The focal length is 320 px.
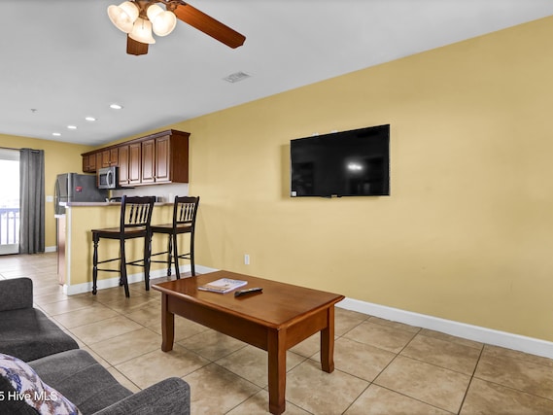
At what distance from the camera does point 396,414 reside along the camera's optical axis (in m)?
1.66

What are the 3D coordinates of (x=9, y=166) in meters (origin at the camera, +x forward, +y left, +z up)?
(6.34, 5.25, 0.80)

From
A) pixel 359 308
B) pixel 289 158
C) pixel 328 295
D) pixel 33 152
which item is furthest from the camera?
pixel 33 152

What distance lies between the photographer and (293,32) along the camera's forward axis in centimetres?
253

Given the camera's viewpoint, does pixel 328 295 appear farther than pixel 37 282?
No

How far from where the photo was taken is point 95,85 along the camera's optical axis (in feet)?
11.9

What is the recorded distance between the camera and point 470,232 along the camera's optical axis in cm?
257

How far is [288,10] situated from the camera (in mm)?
2238

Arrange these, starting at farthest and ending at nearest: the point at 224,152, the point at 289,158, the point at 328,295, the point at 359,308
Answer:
the point at 224,152
the point at 289,158
the point at 359,308
the point at 328,295

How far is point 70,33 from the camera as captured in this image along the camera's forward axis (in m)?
2.54

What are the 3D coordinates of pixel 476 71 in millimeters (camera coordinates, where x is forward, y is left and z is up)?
(2543, -1606, 1091)

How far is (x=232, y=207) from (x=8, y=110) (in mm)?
3491

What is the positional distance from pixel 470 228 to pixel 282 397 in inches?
77.4

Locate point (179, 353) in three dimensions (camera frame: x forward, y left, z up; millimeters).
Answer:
(2328, 706, -1060)

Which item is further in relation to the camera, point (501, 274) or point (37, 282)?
point (37, 282)

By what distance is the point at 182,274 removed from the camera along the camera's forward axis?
4718mm

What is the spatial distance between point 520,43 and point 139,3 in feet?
8.71

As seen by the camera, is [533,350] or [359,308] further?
[359,308]

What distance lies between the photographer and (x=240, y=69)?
3.23m

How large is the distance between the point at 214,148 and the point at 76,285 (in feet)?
8.09

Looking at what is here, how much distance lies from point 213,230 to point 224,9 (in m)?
3.06

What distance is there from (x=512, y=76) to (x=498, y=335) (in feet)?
6.51

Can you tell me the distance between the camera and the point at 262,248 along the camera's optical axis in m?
4.05
